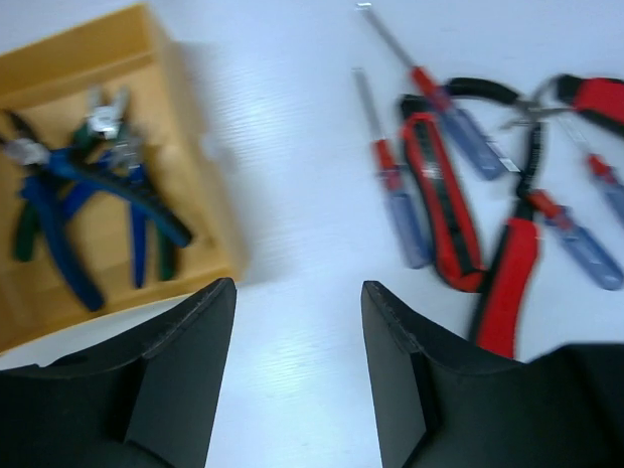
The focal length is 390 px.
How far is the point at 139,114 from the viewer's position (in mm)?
301

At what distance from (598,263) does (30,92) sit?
0.456m

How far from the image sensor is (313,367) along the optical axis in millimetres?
327

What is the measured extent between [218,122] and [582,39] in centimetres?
28.3

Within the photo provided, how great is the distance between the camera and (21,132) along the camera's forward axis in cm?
28.6

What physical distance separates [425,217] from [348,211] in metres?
0.059

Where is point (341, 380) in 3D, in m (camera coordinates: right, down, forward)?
(0.025, 0.124, 0.328)

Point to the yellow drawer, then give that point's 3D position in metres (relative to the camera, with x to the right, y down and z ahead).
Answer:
[199,187], at (-0.069, -0.028, 0.243)

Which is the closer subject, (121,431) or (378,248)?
(121,431)

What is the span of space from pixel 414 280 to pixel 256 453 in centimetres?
20.3

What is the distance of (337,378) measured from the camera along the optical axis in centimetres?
32.8

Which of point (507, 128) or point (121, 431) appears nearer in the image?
point (121, 431)

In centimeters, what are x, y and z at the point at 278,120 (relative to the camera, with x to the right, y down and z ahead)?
(-2.6, -8.7, 30.4)

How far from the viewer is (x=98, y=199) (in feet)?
1.006

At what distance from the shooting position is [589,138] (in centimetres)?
30.6

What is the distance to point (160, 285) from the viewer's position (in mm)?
312

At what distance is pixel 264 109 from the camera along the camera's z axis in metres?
0.303

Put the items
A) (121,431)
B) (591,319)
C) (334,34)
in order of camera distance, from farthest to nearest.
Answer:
(591,319) > (334,34) > (121,431)
